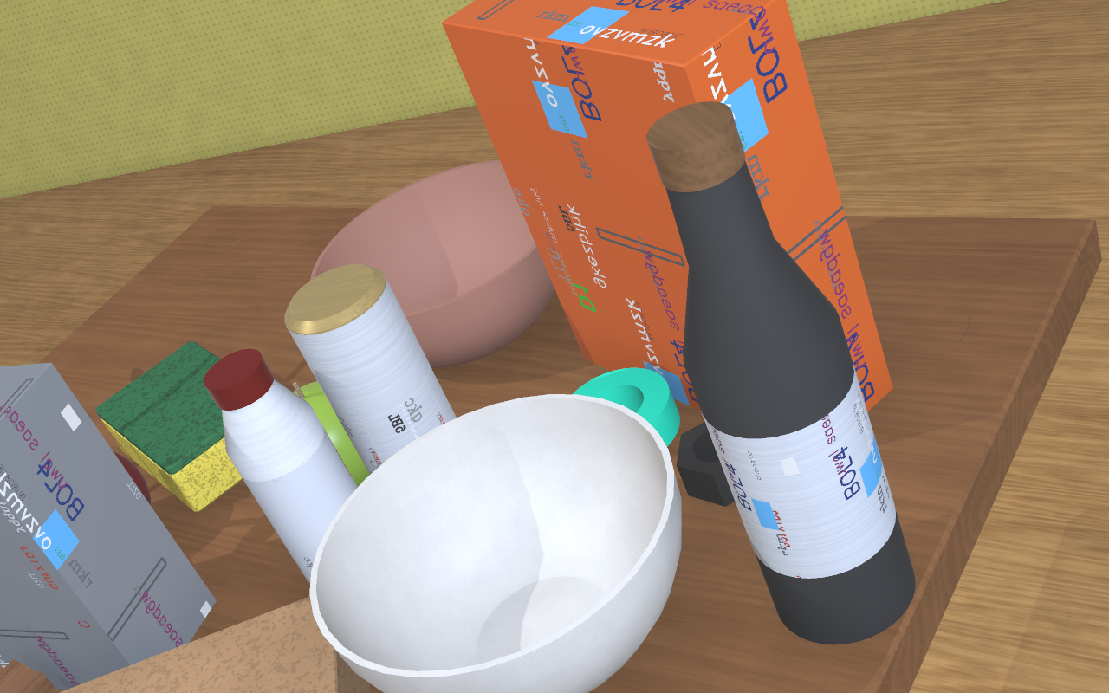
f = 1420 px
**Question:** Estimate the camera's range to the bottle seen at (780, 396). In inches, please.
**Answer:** 20.0 inches

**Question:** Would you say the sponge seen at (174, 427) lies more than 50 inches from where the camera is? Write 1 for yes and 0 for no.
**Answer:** 0

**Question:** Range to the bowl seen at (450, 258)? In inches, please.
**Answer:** 35.9 inches

